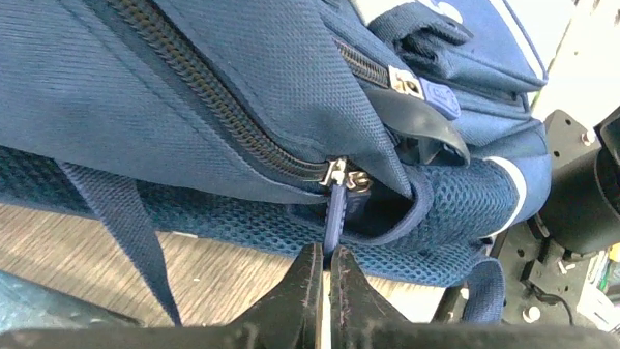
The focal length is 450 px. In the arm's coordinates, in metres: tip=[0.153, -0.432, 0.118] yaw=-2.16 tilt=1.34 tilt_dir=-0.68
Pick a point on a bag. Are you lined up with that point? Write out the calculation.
Bag: at (136, 90)
Going straight down, the gripper lands at: (259, 318)
Error right in the picture ≈ -0.060 m
Error up in the picture ≈ 0.018 m
Picture right, in the arm's axes = (cos(yaw), sin(yaw)) = (cos(-2.16), sin(-2.16)) = (-0.556, -0.831)
Picture up, in the arm's axes = (-sin(yaw), cos(yaw)) = (0.831, -0.556)
Move = error right × picture right + error up × picture up = -0.060 × (-0.556, -0.831) + 0.018 × (0.831, -0.556) = (0.048, 0.040) m
New position = tip + move = (0.153, -0.432) + (0.048, 0.040) = (0.201, -0.392) m
Length of the move = √(0.048² + 0.040²) = 0.062 m
Lined up (within 0.02 m)? 0.062 ≥ 0.02, so no
